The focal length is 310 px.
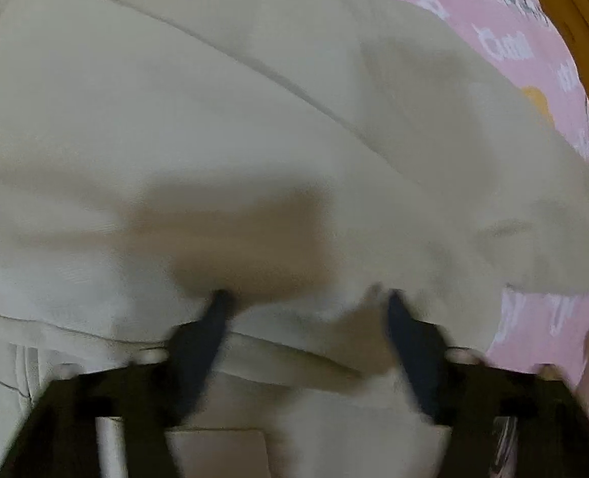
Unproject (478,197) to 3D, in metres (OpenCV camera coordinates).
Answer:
(0.151, -0.032, 0.225)

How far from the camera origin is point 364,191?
6.98 inches

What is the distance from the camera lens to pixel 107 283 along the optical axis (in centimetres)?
13.4

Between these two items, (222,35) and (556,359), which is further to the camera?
(556,359)

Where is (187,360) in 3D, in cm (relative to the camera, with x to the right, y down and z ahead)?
(-2.9, 3.3, 7.7)

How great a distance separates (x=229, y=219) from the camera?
15.7 centimetres

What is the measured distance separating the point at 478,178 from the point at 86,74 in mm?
304

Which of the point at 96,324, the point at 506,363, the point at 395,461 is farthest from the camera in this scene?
the point at 506,363

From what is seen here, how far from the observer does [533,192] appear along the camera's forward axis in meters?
0.254

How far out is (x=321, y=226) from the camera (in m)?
0.168

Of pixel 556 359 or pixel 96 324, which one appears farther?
pixel 556 359

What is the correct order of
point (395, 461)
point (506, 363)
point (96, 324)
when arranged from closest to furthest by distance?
point (96, 324) < point (395, 461) < point (506, 363)

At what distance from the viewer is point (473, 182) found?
22.6 centimetres

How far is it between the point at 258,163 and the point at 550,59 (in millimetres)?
588

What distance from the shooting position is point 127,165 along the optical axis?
0.481 ft

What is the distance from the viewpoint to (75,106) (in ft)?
0.461

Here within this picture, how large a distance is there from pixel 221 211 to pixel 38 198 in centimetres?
10.9

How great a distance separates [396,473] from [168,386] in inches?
7.27

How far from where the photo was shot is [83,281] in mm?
131

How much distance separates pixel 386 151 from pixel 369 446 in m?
0.194

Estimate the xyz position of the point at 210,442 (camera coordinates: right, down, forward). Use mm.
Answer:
(-47, 112, 141)

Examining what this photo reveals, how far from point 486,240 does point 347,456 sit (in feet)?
0.626
